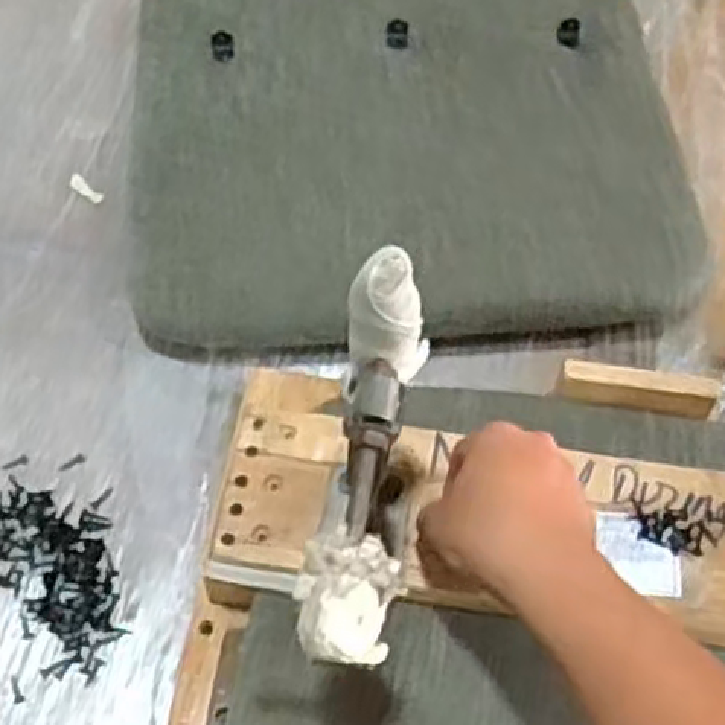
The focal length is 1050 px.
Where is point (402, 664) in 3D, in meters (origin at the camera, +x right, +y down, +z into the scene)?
(0.023, 0.172, 0.603)

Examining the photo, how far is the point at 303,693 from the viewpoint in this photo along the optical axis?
1.963ft

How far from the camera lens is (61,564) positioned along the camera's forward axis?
2.353ft

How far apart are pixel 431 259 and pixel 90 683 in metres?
0.38

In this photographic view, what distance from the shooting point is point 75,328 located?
820 millimetres

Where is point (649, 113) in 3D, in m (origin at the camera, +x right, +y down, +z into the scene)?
(0.236, -0.205, 0.862)

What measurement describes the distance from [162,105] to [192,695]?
1.526ft

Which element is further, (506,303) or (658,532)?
(506,303)

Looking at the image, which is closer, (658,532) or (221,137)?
(658,532)

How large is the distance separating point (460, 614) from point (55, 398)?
358mm

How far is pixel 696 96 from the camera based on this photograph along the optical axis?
2.971 feet

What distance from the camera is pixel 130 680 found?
0.68 m

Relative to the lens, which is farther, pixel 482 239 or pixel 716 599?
pixel 482 239

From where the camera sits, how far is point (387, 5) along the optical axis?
2.951ft

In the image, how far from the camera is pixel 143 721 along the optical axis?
66.9cm

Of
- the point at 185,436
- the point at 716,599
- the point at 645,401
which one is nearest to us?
the point at 716,599

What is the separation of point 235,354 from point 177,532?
0.470ft

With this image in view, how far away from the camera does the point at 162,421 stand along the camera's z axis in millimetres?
773

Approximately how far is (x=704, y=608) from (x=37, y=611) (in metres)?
0.42

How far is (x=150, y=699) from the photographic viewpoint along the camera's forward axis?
675 millimetres

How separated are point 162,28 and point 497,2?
0.960ft

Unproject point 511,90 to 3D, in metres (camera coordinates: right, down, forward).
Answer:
(0.122, -0.224, 0.865)

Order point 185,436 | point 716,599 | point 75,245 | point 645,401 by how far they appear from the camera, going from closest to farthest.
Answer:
point 716,599
point 645,401
point 185,436
point 75,245
